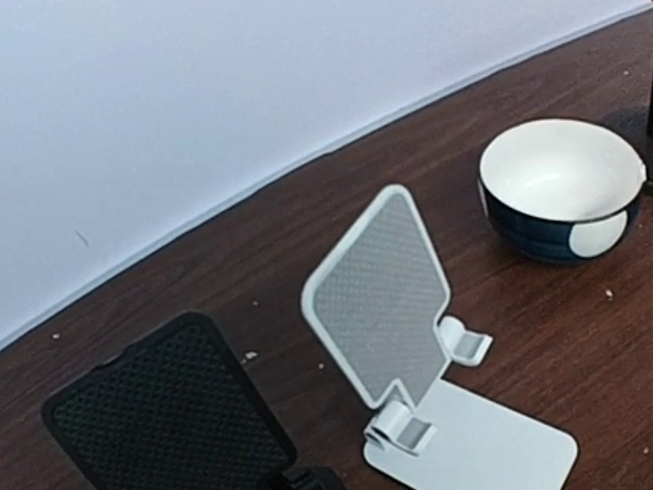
Hey, which is nearer the camera, point (x=320, y=56) or point (x=73, y=479)?
point (x=73, y=479)
Of point (x=37, y=124) and point (x=552, y=360), which sits deeper in the scene?
point (x=37, y=124)
Which is more close to camera, point (x=248, y=246) or point (x=563, y=413)?
point (x=563, y=413)
